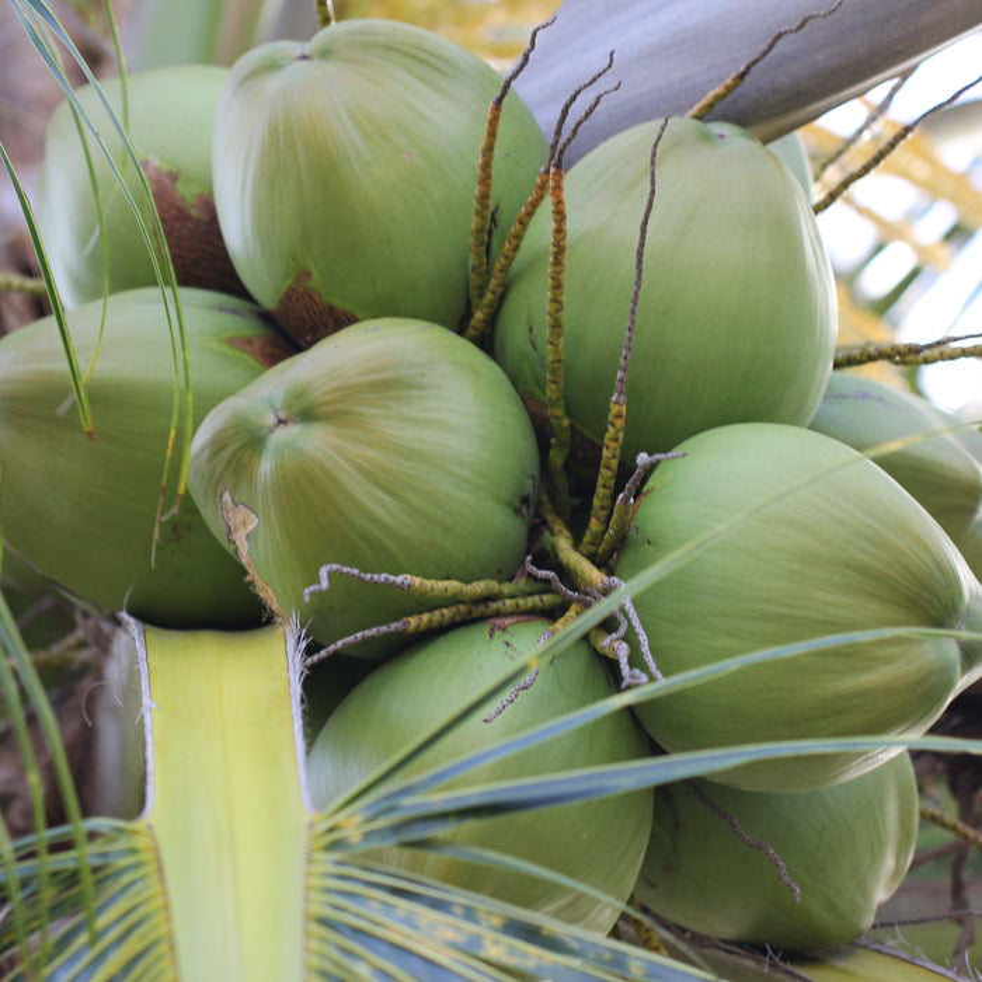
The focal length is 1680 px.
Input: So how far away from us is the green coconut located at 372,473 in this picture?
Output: roughly 92.2 centimeters
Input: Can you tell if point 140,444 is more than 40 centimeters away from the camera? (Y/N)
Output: Y
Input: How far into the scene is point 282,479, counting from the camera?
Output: roughly 91.9 centimeters
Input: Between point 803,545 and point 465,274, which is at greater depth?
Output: point 465,274
